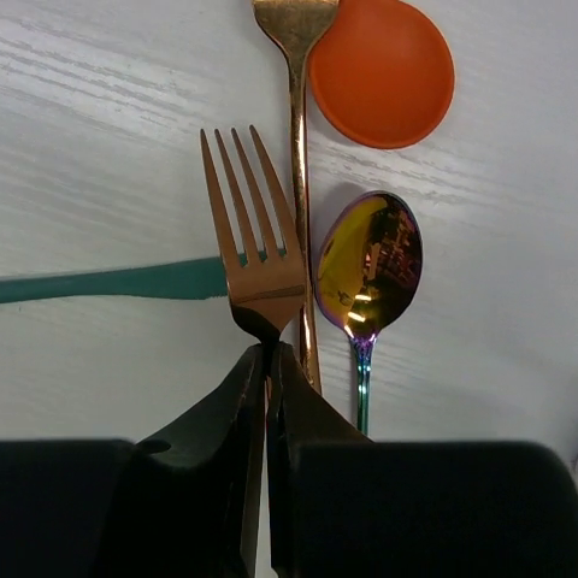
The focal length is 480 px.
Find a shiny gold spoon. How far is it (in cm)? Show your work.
Position in the image: (370, 271)
Opposite edges: (317, 293), (395, 319)
Size in the image = √((395 − 317)² + (319 − 293)²) = 82 px
Actual size ≈ 2.5 cm
Depth = focal length × actual size / size in the image = 480 × 2.5 / 82 = 14.6 cm
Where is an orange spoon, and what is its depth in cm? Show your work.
Position in the image: (379, 65)
Opposite edges: (310, 74), (453, 74)
Size in the image = 453 − 310 = 143 px
Actual size ≈ 4.0 cm
Depth = focal length × actual size / size in the image = 480 × 4.0 / 143 = 13.4 cm
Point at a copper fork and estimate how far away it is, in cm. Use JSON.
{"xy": [267, 288], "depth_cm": 13.4}
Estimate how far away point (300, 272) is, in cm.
13.6
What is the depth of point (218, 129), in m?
0.144
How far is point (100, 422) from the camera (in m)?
0.171
